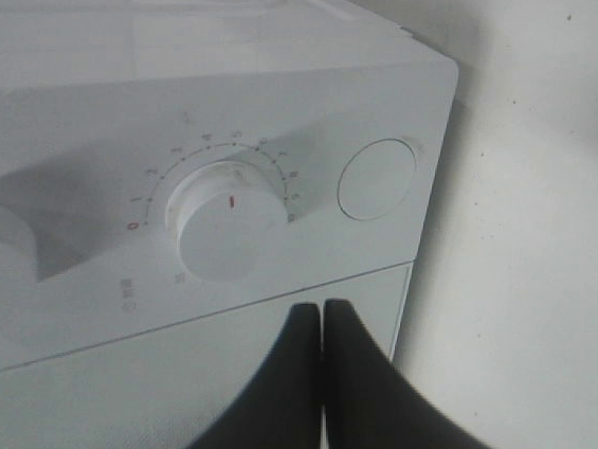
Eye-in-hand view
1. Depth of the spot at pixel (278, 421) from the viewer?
0.072 meters, roughly.
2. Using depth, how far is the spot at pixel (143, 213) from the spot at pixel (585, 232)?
It's about 0.138 meters.
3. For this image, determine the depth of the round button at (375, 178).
I'd estimate 0.199 meters.
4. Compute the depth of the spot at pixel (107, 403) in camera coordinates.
It's roughly 0.199 meters from the lens.
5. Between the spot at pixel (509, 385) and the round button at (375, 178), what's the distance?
Approximately 0.093 meters.
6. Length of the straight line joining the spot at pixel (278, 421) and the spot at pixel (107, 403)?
I'd say 0.149 meters.
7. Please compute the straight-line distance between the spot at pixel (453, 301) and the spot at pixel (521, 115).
They're about 0.082 meters apart.
